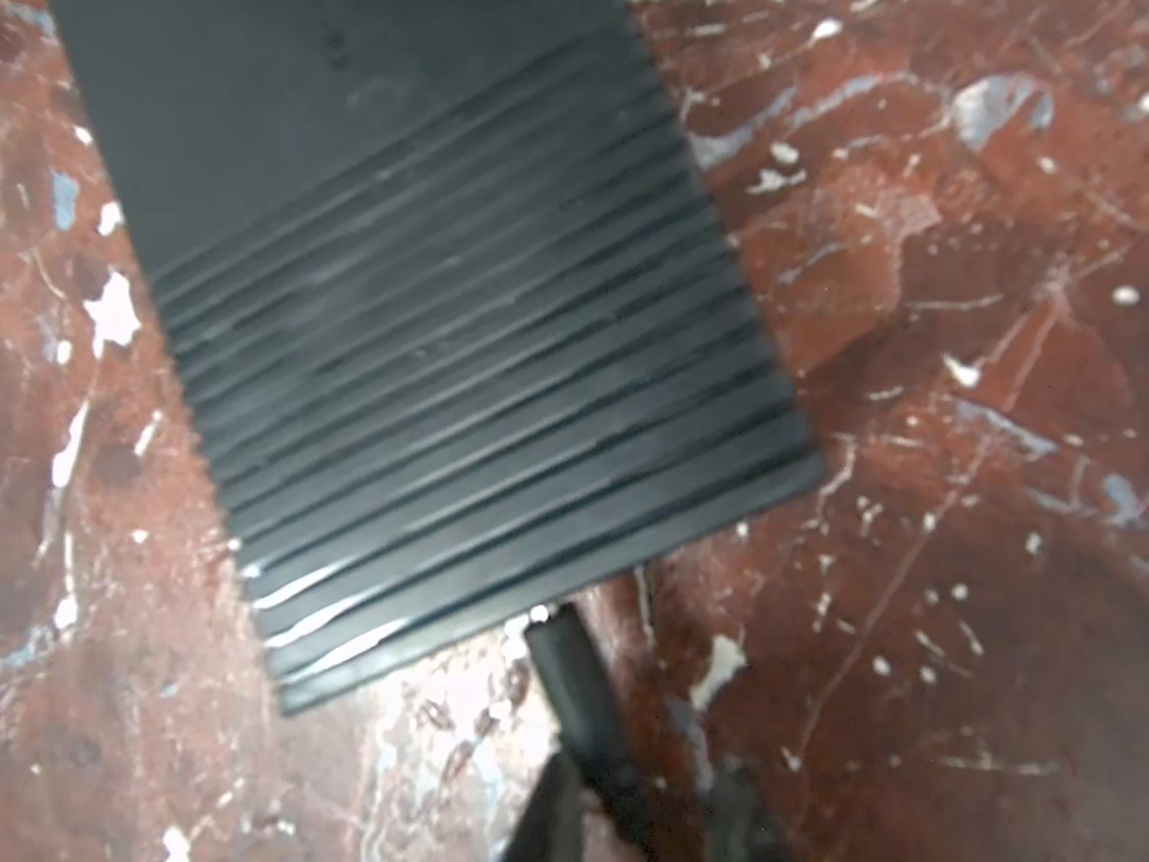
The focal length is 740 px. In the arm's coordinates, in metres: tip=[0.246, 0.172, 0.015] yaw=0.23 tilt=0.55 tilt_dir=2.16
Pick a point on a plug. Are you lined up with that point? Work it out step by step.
Plug: pixel (575, 679)
Going straight down, the gripper lands at: (640, 760)
Gap right in the image ≈ -0.007 m
Gap up in the image ≈ 0.013 m
Image right, in the arm's axes = (cos(yaw), sin(yaw)) = (cos(0.23), sin(0.23)) = (0.974, 0.228)
Image up, in the arm's axes = (-sin(yaw), cos(yaw)) = (-0.228, 0.974)
Move = gap right × image right + gap up × image up = -0.007 × (0.974, 0.228) + 0.013 × (-0.228, 0.974) = (-0.010, 0.011) m
New position = tip + move = (0.246, 0.172) + (-0.010, 0.011) = (0.236, 0.183) m
Distance to move = √((-0.010)² + 0.011²) = 0.015 m
Lined up (within 0.02 m)? 0.015 < 0.02, so yes
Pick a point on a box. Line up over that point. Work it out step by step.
Box: pixel (381, 185)
Going straight down, the gripper lands at: (640, 760)
Gap right in the image ≈ -0.025 m
Gap up in the image ≈ 0.069 m
Image right, in the arm's axes = (cos(yaw), sin(yaw)) = (cos(0.23), sin(0.23)) = (0.974, 0.228)
Image up, in the arm's axes = (-sin(yaw), cos(yaw)) = (-0.228, 0.974)
Move = gap right × image right + gap up × image up = -0.025 × (0.974, 0.228) + 0.069 × (-0.228, 0.974) = (-0.040, 0.062) m
New position = tip + move = (0.246, 0.172) + (-0.040, 0.062) = (0.206, 0.234) m
Distance to move = √((-0.040)² + 0.062²) = 0.074 m
Lined up before the move (within 0.02 m)? 0.074 ≥ 0.02, so no
